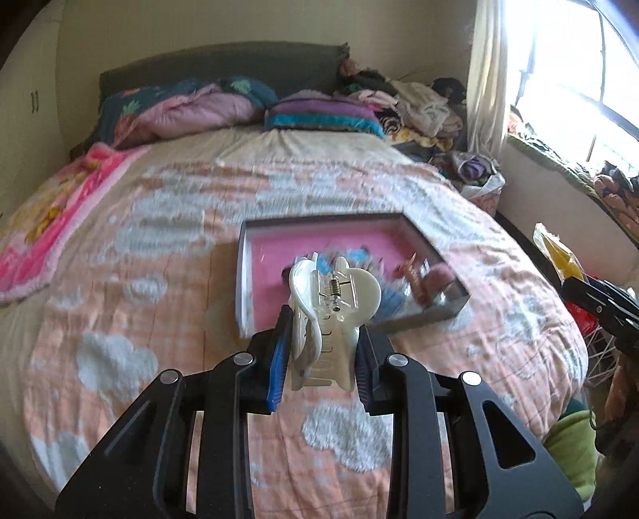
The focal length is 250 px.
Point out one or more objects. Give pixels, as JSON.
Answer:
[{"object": "pink blanket", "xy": [52, 208]}]

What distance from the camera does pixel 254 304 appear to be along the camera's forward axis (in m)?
0.309

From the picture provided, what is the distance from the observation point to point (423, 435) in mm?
45

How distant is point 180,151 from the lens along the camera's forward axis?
0.835 metres

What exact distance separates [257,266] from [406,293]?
0.221 m

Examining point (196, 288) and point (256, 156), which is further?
point (256, 156)

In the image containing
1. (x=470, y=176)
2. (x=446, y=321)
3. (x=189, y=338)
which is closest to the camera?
(x=189, y=338)

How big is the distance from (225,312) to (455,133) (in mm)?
1942

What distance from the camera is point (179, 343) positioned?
0.805ft

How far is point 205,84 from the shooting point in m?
1.012

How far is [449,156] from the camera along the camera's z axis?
57.03 inches

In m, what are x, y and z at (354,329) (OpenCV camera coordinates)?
(0.015, 0.032, 0.100)

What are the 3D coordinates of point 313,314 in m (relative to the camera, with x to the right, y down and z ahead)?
(-0.002, 0.025, 0.098)

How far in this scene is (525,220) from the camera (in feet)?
4.192

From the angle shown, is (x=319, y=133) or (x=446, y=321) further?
(x=319, y=133)

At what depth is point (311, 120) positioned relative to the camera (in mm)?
1069

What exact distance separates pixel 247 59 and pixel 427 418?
216.8 cm

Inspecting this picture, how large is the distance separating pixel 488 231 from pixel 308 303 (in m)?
0.597
